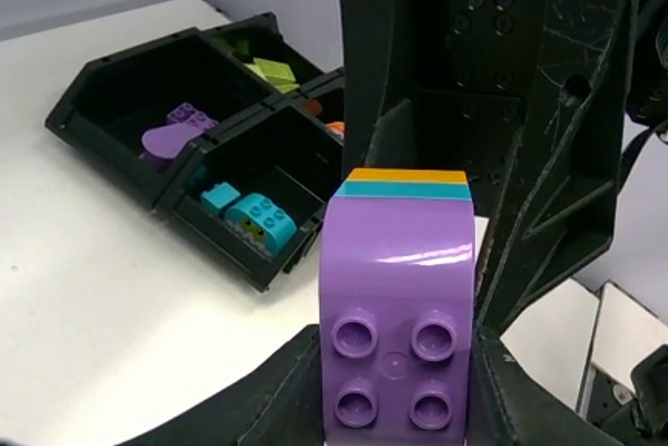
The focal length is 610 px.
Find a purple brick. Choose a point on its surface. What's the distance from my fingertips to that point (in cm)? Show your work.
Where the fingertips would meet: at (391, 340), depth ≈ 14.9 cm
Purple brick: at (397, 255), depth ≈ 11.9 cm
Forward = object depth − fingertip depth = 11.9 − 14.9 = -3.0 cm
Right of the fingertips ≈ 0.2 cm
Down from the fingertips ≈ -2.0 cm
Distance = √(forward² + right² + down²) = √((-3.0)² + 0.2² + (-2.0)²) = 3.6 cm
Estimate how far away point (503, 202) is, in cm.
17.0
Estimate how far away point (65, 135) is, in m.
0.51
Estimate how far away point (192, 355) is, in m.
0.47
